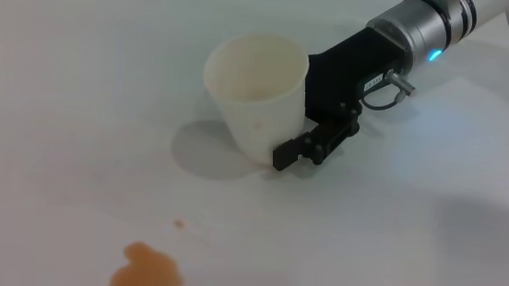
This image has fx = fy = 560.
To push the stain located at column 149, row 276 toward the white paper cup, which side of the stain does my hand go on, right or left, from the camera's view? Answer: left
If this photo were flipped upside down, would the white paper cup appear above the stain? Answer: no
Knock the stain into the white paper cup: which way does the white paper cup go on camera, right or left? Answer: right
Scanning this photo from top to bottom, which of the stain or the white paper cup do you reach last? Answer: the stain
